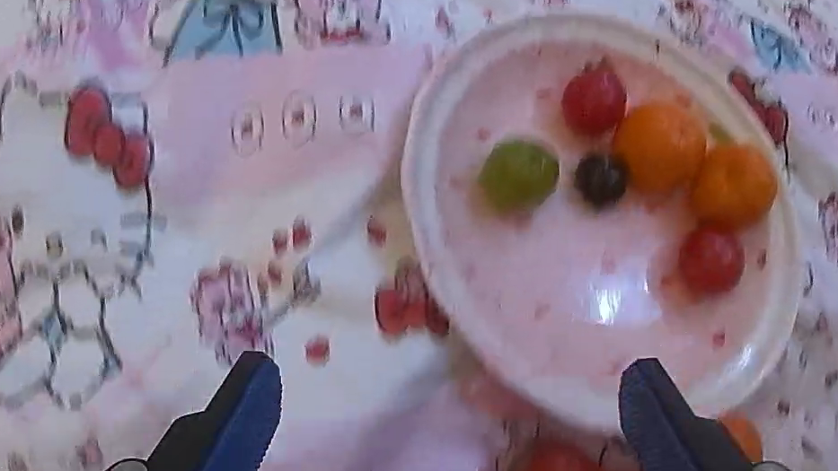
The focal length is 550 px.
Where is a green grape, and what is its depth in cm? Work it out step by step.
Position in the image: (522, 172)
Endpoints: (490, 203), (546, 147)
Apparent span = sqrt((546 - 490)^2 + (203 - 147)^2) = 79 px
True span ≈ 3.2 cm
Depth = focal length * true span / apparent span = 550 * 3.2 / 79 = 22.3 cm
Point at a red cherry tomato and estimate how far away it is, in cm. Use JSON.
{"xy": [711, 257], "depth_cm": 22.5}
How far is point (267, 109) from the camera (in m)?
0.212
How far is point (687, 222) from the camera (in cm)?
25.3
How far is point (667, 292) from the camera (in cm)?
23.8
